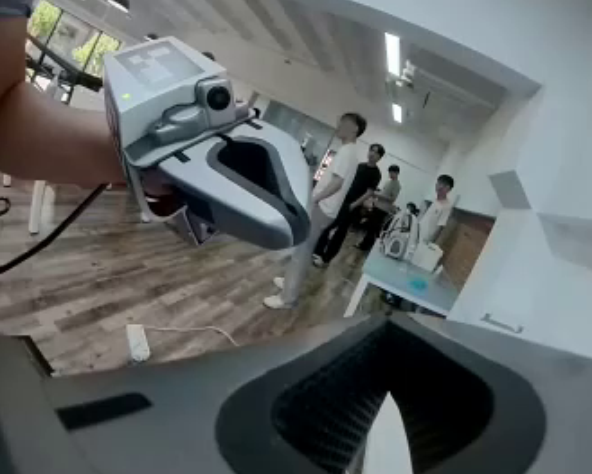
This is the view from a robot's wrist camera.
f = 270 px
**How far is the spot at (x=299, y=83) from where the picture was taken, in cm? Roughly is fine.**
525

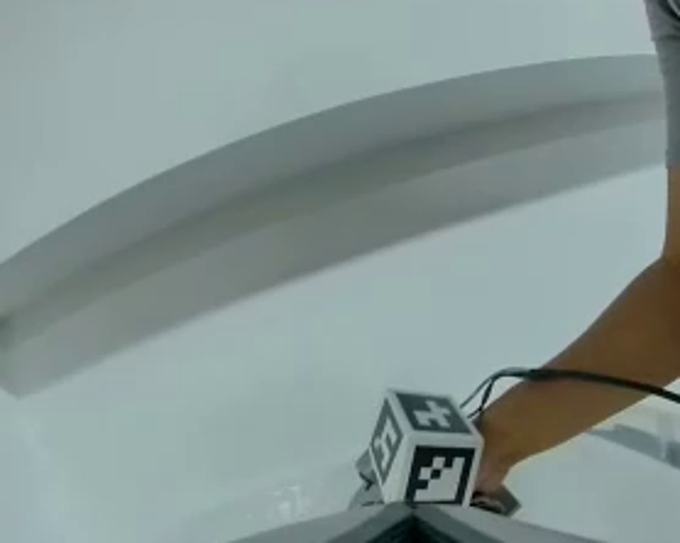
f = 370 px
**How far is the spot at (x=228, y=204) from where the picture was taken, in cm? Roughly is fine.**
59

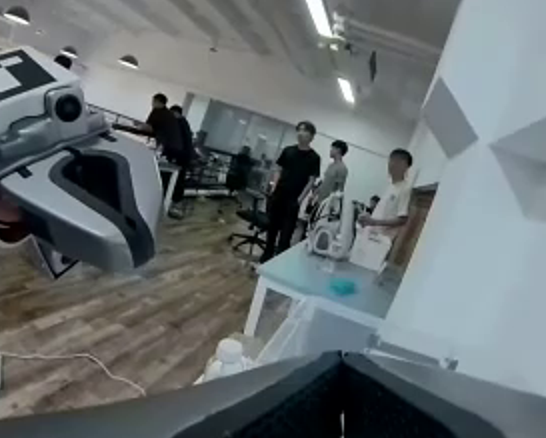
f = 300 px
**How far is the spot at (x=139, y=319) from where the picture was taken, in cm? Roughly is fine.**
198

